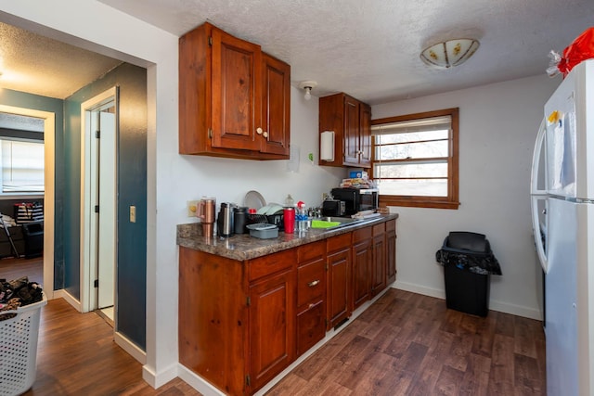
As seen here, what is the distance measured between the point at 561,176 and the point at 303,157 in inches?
88.1

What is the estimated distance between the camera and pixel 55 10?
138cm

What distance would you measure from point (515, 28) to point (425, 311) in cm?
252

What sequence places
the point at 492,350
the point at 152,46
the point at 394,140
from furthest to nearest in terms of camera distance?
the point at 394,140
the point at 492,350
the point at 152,46

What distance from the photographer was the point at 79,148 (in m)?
2.86

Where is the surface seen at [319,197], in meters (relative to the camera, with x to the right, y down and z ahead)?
(0.28, -0.01, 3.37)

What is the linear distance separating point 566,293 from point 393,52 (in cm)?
186

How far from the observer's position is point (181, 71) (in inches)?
74.5

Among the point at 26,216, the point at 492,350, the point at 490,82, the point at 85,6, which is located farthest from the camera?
the point at 26,216

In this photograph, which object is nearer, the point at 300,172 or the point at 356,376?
the point at 356,376

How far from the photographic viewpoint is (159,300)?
1.83 m

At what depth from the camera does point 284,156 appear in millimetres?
2289

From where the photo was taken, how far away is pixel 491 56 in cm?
221

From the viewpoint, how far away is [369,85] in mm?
2891

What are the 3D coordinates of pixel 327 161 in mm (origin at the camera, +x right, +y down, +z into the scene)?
(351, -421, 3230)

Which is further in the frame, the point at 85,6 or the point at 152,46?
the point at 152,46

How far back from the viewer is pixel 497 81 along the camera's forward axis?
9.14 feet

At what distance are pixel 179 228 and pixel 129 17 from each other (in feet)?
4.35

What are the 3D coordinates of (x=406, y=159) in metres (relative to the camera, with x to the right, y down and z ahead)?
(1.35, -0.47, 3.44)

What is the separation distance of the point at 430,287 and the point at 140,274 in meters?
3.03

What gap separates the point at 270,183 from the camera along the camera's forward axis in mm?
2697

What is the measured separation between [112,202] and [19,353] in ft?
4.75

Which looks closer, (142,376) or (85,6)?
(85,6)
